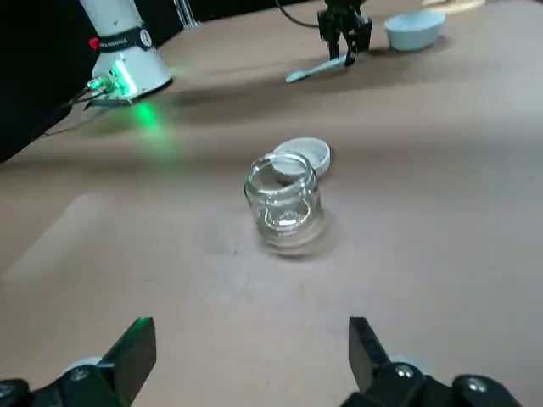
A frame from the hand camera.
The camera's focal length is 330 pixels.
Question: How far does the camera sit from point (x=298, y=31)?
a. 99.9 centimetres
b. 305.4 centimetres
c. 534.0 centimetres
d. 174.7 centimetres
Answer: a.

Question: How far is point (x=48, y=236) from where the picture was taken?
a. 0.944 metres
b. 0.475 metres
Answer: b.

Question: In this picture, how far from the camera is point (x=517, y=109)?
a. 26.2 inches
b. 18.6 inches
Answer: b.

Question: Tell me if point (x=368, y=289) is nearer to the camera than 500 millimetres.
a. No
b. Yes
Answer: b.

